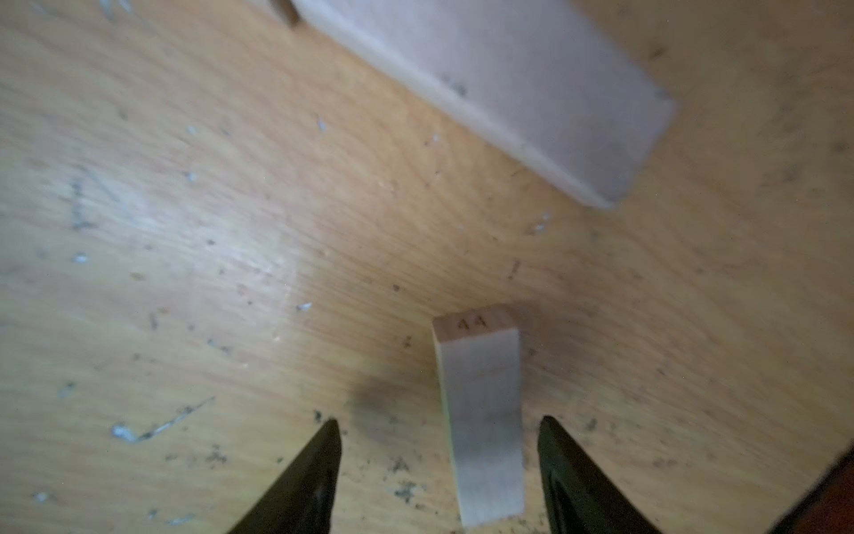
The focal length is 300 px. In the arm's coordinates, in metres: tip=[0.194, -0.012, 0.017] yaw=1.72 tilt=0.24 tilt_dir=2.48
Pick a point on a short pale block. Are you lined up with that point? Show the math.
Short pale block: pixel (481, 416)
Where the gripper would land: (428, 410)
Offset right in the picture ≈ 0.014 m
Offset up in the picture ≈ 0.008 m (measured in the arm's xy plane; from this camera angle, the point appears below the landing spot)
Picture right, in the arm's axes = (cos(yaw), sin(yaw)) = (cos(1.72), sin(1.72)) = (-0.149, 0.989)
Picture up, in the arm's axes = (-sin(yaw), cos(yaw)) = (-0.989, -0.149)
Move = offset right × picture right + offset up × picture up = 0.014 × (-0.149, 0.989) + 0.008 × (-0.989, -0.149) = (-0.010, 0.013) m
New position = tip + move = (0.194, -0.012) + (-0.010, 0.013) = (0.184, 0.001) m
Length of the move = √((-0.010)² + 0.013²) = 0.016 m
Lined up (within 0.02 m)? 0.016 < 0.02, so yes
